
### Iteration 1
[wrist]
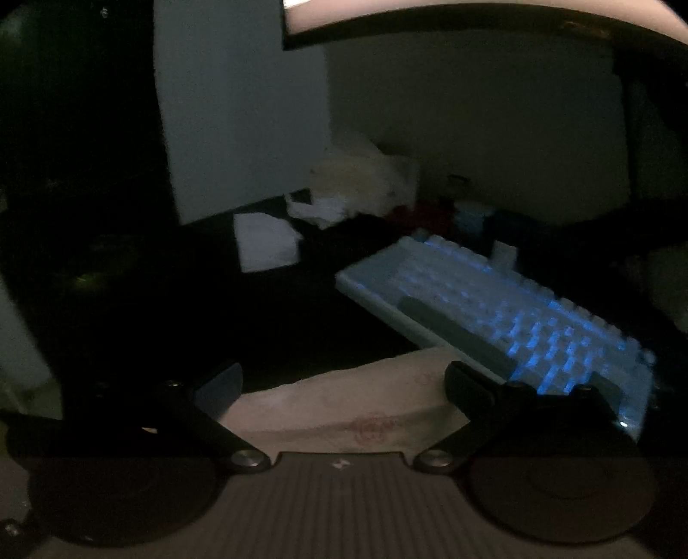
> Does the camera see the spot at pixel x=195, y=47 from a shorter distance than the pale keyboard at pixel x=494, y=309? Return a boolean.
False

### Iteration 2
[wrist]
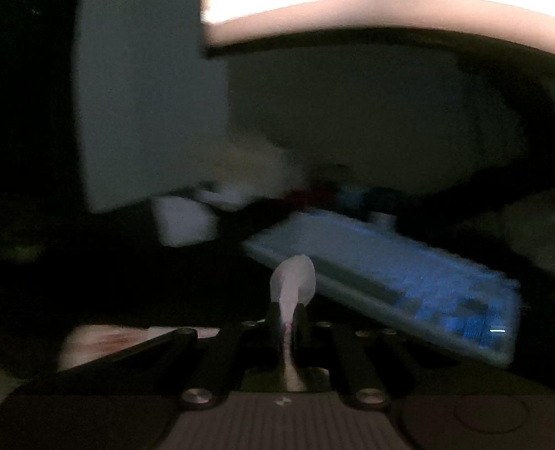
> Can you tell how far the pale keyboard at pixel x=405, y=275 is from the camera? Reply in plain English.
Looking through the camera, the pale keyboard at pixel x=405, y=275 is about 30.5 cm away.
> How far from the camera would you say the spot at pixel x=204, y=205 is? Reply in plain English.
The camera sees the spot at pixel x=204, y=205 at a depth of 44.3 cm.
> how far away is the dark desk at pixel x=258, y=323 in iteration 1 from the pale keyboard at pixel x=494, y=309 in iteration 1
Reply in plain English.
The dark desk at pixel x=258, y=323 in iteration 1 lies at a distance from the pale keyboard at pixel x=494, y=309 in iteration 1 of about 22.2 cm.
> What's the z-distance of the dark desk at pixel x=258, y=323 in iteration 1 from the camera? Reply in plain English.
The camera sees the dark desk at pixel x=258, y=323 in iteration 1 at a depth of 30.6 cm.
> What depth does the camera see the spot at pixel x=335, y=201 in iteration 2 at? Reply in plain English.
The estimated depth of the spot at pixel x=335, y=201 in iteration 2 from the camera is 50.8 cm.
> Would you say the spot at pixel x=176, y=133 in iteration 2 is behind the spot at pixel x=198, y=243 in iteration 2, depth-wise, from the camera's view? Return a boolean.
True
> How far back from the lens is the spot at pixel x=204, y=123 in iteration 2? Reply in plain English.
In camera coordinates, the spot at pixel x=204, y=123 in iteration 2 has a depth of 79.2 cm.
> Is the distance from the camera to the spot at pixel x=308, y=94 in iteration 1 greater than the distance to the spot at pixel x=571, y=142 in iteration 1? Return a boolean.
True
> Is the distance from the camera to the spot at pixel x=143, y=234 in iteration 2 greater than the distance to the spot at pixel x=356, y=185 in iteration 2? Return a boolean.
False
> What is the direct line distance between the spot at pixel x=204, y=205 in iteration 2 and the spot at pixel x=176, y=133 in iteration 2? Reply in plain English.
The Euclidean distance from the spot at pixel x=204, y=205 in iteration 2 to the spot at pixel x=176, y=133 in iteration 2 measures 49.3 cm.
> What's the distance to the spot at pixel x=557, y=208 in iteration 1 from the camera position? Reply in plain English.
Looking through the camera, the spot at pixel x=557, y=208 in iteration 1 is about 39.7 cm away.
